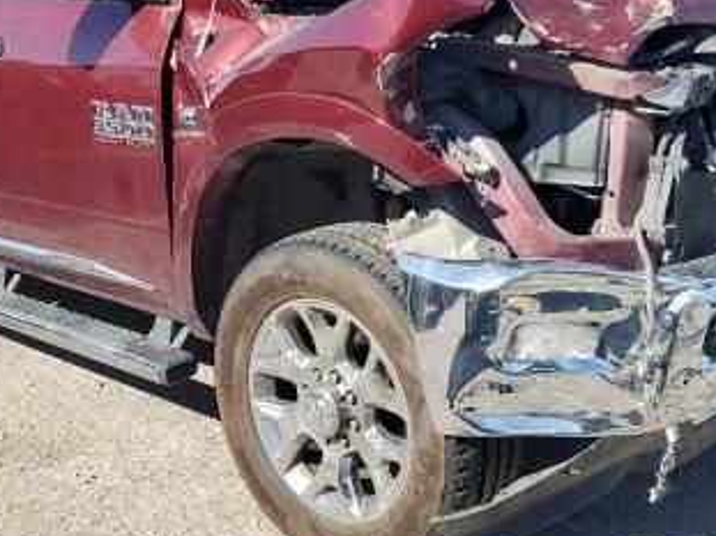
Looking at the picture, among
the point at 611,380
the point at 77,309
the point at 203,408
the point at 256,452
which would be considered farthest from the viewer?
the point at 77,309

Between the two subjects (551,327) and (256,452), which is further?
(256,452)

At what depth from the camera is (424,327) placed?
8.91ft

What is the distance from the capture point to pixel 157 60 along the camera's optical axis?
3.46 metres

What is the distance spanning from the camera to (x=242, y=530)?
138 inches

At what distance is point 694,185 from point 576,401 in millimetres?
611

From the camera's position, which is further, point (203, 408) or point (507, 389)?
point (203, 408)

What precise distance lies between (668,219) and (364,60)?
0.80 metres

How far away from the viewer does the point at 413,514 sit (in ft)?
9.69

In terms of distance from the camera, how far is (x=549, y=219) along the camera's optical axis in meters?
2.74

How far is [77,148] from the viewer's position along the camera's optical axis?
12.5ft

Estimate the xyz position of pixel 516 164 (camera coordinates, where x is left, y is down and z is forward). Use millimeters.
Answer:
(-388, -254, 2899)

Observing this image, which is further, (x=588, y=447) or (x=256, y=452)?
(x=256, y=452)

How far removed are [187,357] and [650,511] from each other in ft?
4.80

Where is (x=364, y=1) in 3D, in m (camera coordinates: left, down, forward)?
(-0.02, -0.64, 2.83)

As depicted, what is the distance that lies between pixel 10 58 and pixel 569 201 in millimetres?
2055

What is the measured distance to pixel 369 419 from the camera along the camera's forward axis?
3.10 metres

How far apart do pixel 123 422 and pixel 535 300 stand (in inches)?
86.0

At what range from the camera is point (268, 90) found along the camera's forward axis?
3039 mm

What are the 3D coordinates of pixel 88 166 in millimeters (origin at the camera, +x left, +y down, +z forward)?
(868, -327, 3797)

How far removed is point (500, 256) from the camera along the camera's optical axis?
8.88 feet

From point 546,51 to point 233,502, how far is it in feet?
5.63

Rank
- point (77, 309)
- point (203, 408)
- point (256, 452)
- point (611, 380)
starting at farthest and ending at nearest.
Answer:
point (77, 309) → point (203, 408) → point (256, 452) → point (611, 380)
